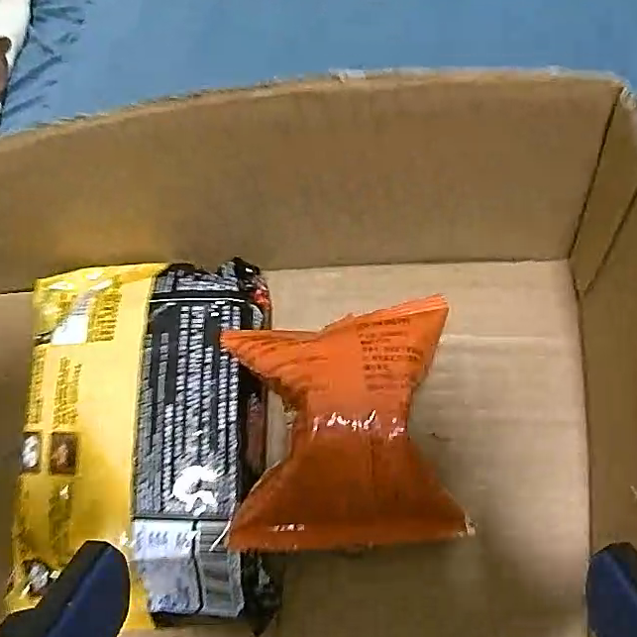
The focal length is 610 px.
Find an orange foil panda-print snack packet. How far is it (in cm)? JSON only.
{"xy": [351, 482], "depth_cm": 21.0}
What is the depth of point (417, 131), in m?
0.194
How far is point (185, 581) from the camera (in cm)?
22.0
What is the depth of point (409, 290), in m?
0.263
